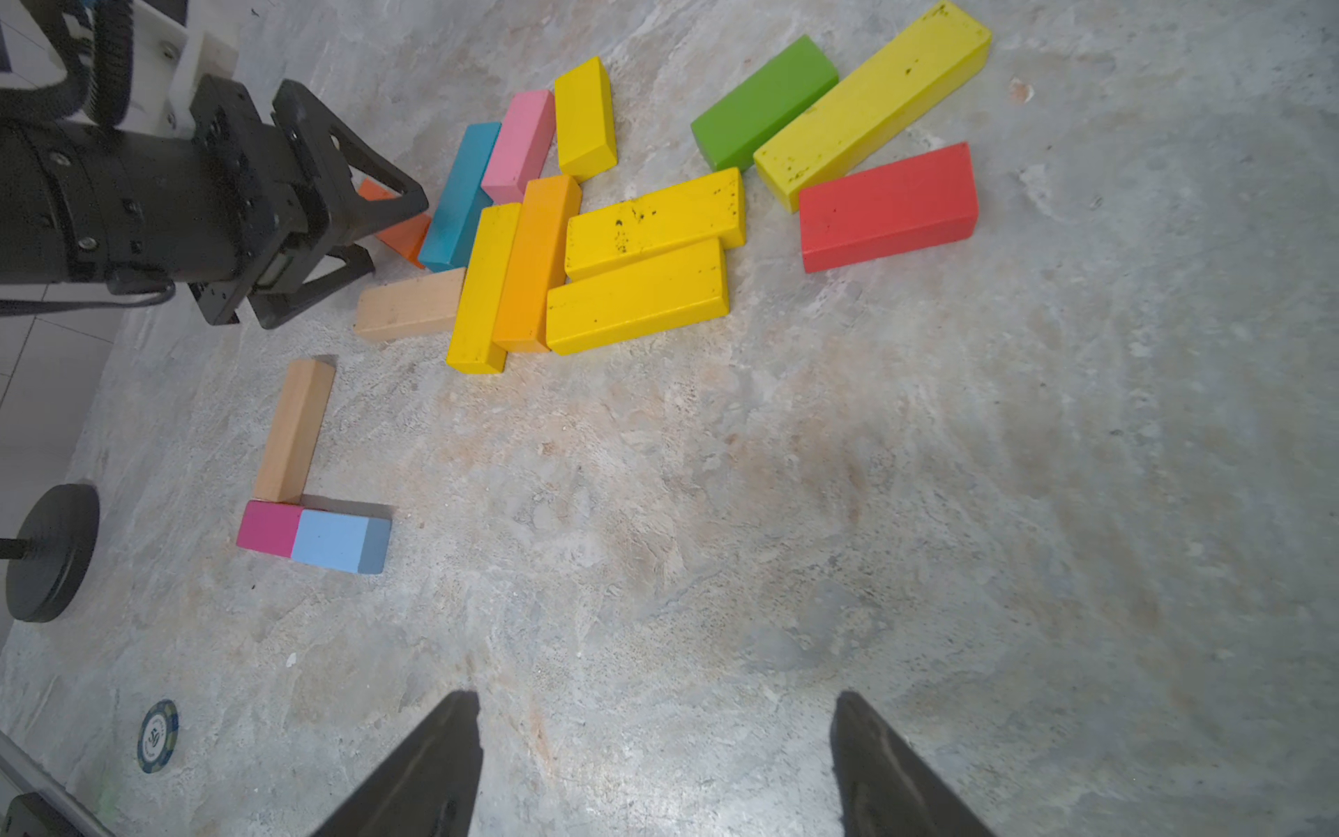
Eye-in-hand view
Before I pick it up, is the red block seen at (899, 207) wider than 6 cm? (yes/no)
No
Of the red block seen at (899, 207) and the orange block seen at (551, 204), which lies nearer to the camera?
The red block
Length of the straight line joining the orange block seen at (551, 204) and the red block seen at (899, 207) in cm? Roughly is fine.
17 cm
